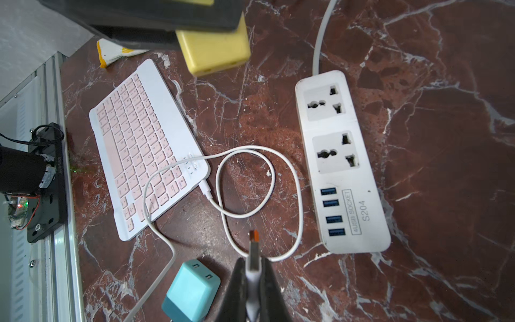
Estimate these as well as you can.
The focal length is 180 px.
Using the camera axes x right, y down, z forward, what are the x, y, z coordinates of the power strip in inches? (3.2, 1.9, 5.7)
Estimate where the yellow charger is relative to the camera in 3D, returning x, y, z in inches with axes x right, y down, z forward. (-0.8, -2.1, 3.6)
